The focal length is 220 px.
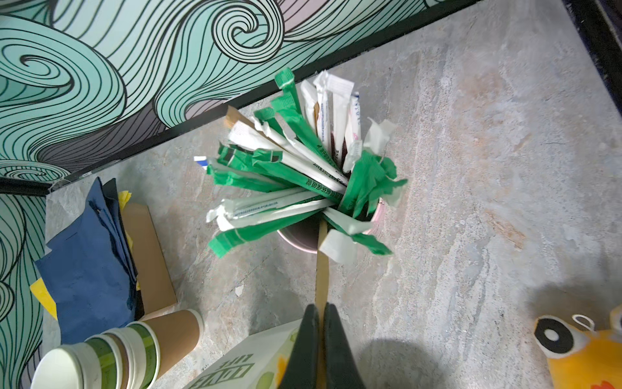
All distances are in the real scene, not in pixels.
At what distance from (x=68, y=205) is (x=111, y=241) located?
12.30 inches

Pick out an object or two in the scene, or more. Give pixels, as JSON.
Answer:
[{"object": "thin brown stick", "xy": [321, 269]}]

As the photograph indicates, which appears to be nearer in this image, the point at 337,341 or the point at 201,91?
the point at 337,341

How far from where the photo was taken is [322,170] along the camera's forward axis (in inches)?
7.61

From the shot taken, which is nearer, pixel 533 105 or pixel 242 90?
pixel 533 105

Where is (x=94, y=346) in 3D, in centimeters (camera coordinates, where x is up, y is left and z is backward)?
(-17.0, 26.6, -25.7)

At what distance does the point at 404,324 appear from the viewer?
0.974ft

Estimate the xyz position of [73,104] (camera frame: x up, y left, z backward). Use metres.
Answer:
(0.144, 0.438, -0.388)

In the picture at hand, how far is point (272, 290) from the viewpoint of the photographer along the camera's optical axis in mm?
358

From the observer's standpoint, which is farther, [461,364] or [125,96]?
[125,96]

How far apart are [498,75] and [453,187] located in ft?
0.513

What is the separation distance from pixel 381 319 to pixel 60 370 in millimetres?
369

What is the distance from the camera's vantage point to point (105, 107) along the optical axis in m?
0.409

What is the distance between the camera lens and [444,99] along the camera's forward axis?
317mm

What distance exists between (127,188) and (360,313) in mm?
545

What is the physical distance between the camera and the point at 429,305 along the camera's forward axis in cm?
29.1

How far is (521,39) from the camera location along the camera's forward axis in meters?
0.297

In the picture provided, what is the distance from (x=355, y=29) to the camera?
0.372 meters
